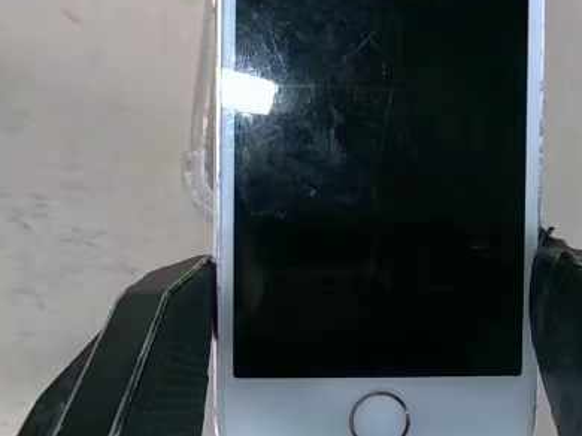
<question>I need to know which is nearer the camera, the surface at [409, 66] or the surface at [184, 5].</question>
<answer>the surface at [409, 66]</answer>
<question>Pick the nearer of the surface at [217, 380] and the surface at [69, 309].</question>
<answer>the surface at [217, 380]</answer>
<question>how far is it the surface at [276, 378] to the surface at [409, 66]</question>
<answer>about 52 mm</answer>
<question>What's the z-distance of the surface at [532, 335] from the camera?</question>
<answer>about 91 mm</answer>
<question>What is the distance between the surface at [184, 5] and the surface at [217, 380], measured point to point?</question>
<answer>about 69 mm</answer>
<question>How far away from the viewer does the surface at [312, 84] sit?</question>
<answer>about 90 mm</answer>
